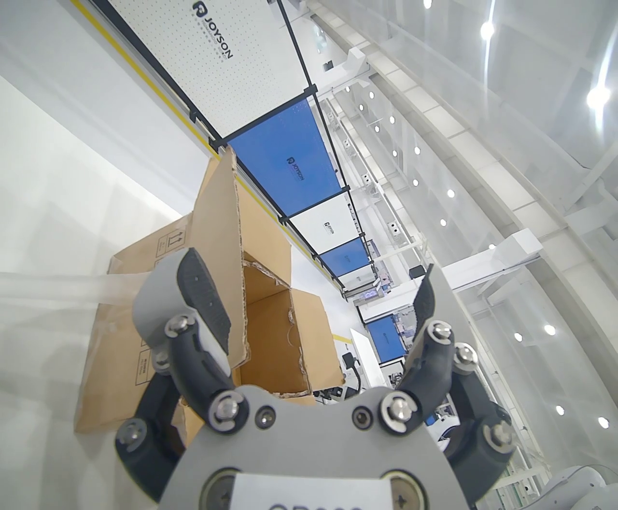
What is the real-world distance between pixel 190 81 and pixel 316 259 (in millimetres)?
3501

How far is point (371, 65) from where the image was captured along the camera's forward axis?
6.220 metres

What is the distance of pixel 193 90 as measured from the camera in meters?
1.921

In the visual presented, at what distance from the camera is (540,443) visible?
463.6 centimetres

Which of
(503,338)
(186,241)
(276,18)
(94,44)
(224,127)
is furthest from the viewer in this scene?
(503,338)

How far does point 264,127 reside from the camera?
2.351 m

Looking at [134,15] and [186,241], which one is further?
[134,15]

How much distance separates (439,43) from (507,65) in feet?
5.612

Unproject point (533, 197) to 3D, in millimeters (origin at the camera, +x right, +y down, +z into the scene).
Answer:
(4271, -1134, 4251)

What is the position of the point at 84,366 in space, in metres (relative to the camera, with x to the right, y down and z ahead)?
(-0.278, 0.134, 0.259)

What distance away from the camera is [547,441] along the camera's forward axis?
15.169 ft

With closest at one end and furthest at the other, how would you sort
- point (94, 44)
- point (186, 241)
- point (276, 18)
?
point (186, 241) → point (94, 44) → point (276, 18)

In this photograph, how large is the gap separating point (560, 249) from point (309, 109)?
16.386ft

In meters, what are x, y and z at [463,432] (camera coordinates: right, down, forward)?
(0.047, 0.056, 0.069)

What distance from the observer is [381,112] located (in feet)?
22.602

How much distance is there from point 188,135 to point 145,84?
17.24 inches

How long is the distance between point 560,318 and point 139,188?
21.211 ft

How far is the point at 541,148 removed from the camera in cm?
374.8

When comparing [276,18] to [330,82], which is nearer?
[276,18]

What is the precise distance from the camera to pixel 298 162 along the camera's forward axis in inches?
110.44

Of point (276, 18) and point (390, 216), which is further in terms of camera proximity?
point (390, 216)

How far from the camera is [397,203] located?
7094 millimetres

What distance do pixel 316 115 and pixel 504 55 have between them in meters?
3.844
